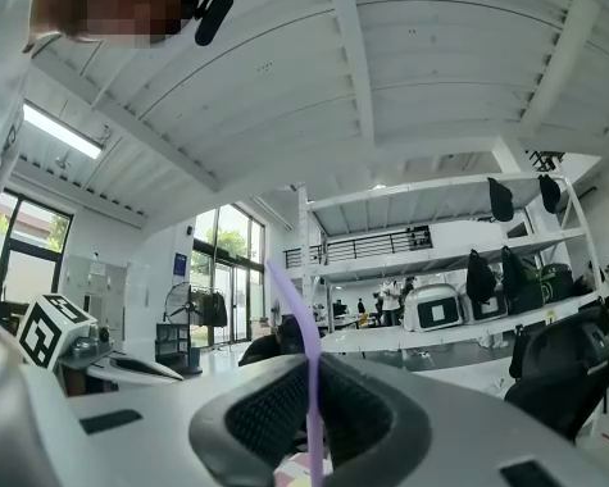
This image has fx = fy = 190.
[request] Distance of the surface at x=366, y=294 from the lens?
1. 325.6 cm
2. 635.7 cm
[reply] 2
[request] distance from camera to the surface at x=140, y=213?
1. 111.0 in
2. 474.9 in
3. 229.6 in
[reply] 1
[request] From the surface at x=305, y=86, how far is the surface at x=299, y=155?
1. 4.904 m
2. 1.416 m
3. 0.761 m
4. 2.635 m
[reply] 3
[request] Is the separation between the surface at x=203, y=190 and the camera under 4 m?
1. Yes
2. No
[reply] 1
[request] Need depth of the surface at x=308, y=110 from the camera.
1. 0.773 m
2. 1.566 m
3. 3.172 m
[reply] 2
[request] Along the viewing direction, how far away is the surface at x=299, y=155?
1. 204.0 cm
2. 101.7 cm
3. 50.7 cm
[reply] 1
